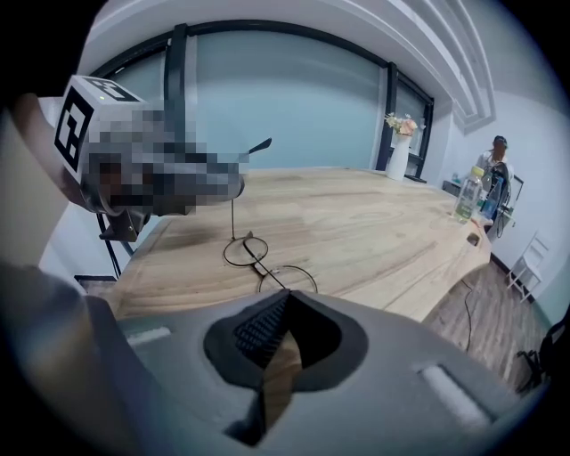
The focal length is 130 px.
How far is point (374, 272) from where the picture was taken? (Unit: meters) Number only. Answer: 0.14
How far is the vase at (398, 156) from where the picture was taken? (Unit: meters) Number only. Answer: 0.53
How far is the wooden table at (356, 223) from where the picture was taken? (Unit: meters) Number only. Answer: 0.22
How far is point (342, 276) from where the picture was taken? (Unit: meters) Number only. Answer: 0.13
How far is point (320, 267) from where the picture was taken? (Unit: meters) Number only. Answer: 0.14
How far is point (260, 181) from where the picture was taken? (Unit: meters) Number only. Answer: 0.44
